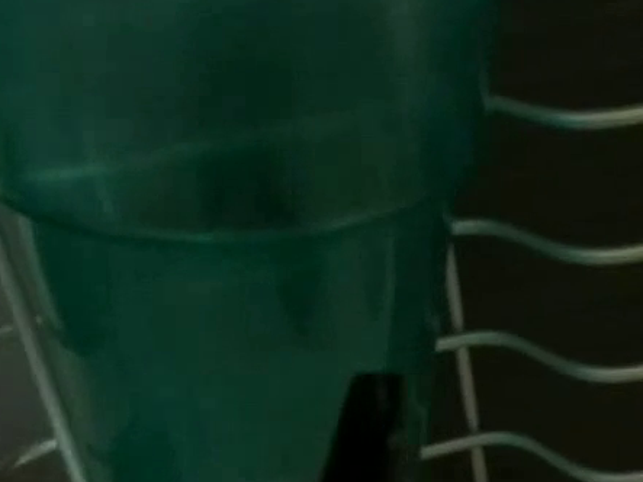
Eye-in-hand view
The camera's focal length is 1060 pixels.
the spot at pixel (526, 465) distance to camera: 30.5 centimeters.
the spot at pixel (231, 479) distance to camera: 19.3 centimeters.
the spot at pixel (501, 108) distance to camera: 24.9 centimeters.
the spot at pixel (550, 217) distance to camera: 27.6 centimeters.
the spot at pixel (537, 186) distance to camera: 27.1 centimeters.
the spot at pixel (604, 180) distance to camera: 27.1 centimeters.
